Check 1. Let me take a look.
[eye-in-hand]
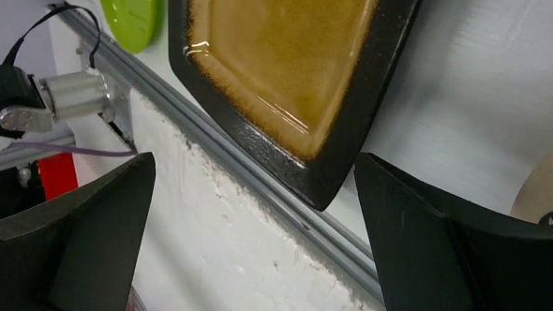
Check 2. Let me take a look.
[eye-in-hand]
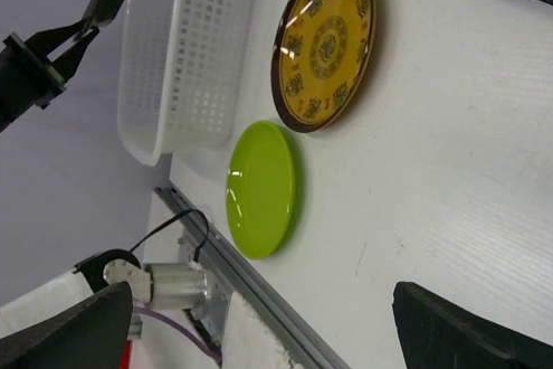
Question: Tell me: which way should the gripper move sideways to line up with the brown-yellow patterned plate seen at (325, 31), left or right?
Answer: right

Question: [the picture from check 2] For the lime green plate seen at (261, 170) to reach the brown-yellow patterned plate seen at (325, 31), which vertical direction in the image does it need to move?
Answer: up

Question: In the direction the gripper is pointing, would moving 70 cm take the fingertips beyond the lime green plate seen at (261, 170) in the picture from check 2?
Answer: yep

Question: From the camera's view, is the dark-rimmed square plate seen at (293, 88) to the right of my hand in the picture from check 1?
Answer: yep

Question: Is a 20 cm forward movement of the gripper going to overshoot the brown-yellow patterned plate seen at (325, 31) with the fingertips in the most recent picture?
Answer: nope

